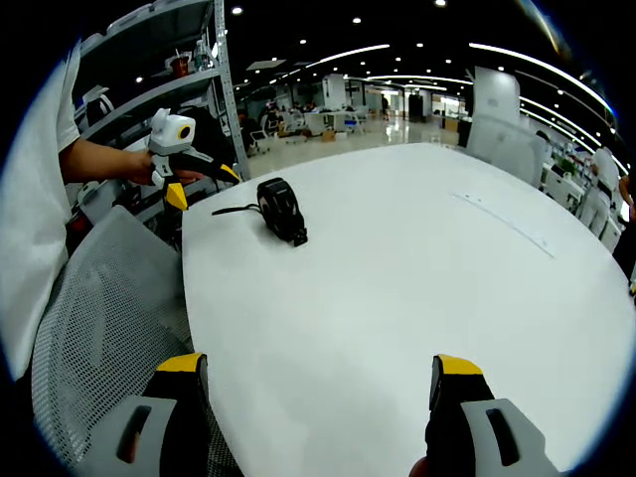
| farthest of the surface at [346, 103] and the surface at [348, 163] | The surface at [346, 103]. |
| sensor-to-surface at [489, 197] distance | 358 millimetres. |
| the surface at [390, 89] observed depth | 4383 millimetres. |
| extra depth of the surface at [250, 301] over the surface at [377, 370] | 69 millimetres. |
